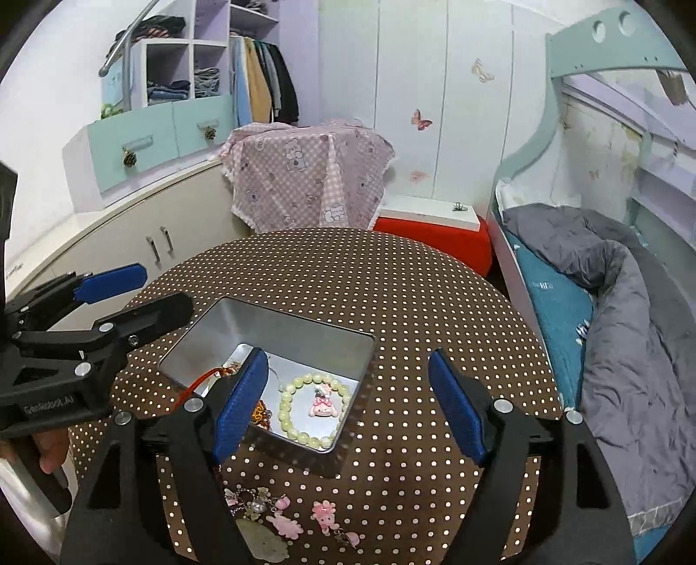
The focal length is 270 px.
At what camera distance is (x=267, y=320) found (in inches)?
8.46

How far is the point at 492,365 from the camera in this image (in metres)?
0.232

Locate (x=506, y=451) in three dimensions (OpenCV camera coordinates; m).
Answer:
(0.042, 0.044, 0.051)

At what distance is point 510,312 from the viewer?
29.2 centimetres

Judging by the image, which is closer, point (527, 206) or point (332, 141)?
point (332, 141)

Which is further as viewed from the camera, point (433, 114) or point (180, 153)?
point (433, 114)

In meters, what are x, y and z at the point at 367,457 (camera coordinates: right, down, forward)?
(0.015, 0.129, 0.169)

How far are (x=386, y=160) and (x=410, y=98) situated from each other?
1.401 feet

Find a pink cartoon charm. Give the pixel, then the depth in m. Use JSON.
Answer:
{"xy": [320, 408], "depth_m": 0.196}

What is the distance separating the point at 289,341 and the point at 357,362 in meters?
0.061

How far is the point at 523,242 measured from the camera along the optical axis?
1.008m

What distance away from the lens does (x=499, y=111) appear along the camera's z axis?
1.093m

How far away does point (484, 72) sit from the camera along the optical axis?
982 mm

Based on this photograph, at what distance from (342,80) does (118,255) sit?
1.431 m

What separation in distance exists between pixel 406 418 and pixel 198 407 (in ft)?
0.565

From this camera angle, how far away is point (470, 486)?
0.141 metres

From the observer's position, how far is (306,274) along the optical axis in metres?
0.359

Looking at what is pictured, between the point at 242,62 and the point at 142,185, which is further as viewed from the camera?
the point at 242,62
